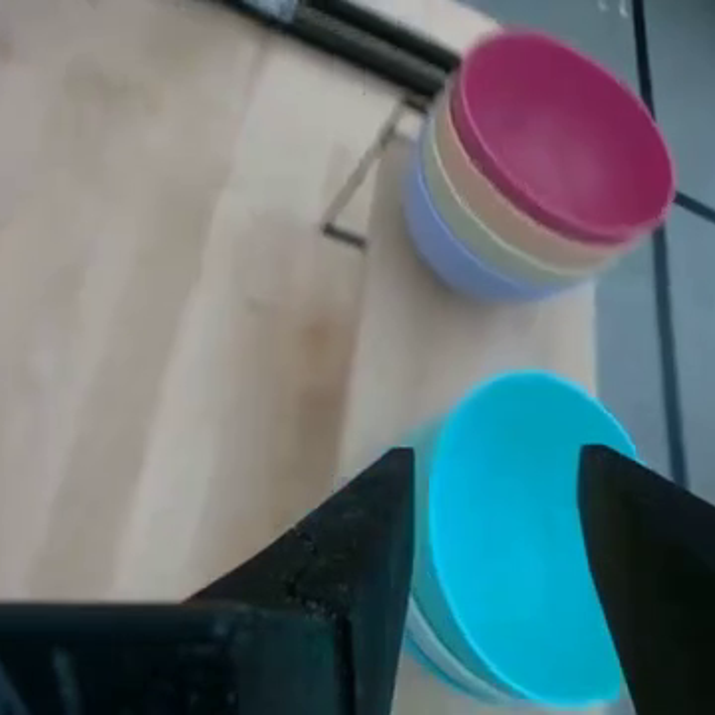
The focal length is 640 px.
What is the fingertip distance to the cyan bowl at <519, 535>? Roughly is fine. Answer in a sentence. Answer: I'd put it at 29cm.
